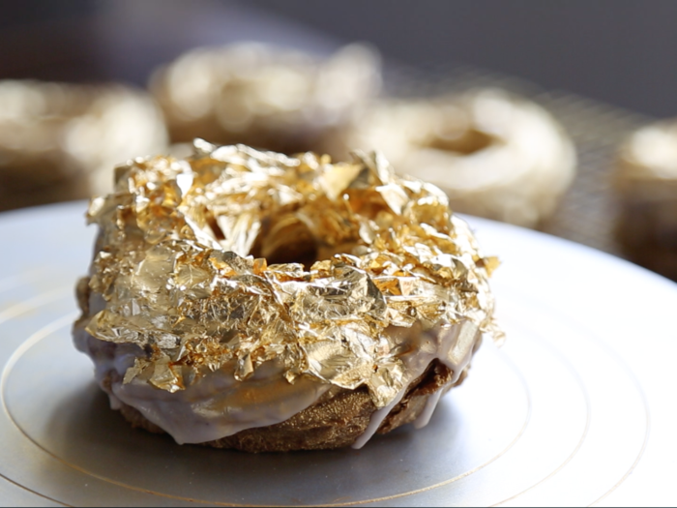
What is the depth value of the doughnut seen at (279,299)?
A) 8 centimetres
B) 14 centimetres
C) 24 centimetres
D) 5 centimetres
C
What would the doughnut seen at (279,299) measure tip to tip?
A) 4 centimetres
B) 5 centimetres
C) 8 centimetres
C
Need to know how long the glazed doughnut in background seen at (474,151) is before moving on.
A) 9 centimetres
B) 15 centimetres
A
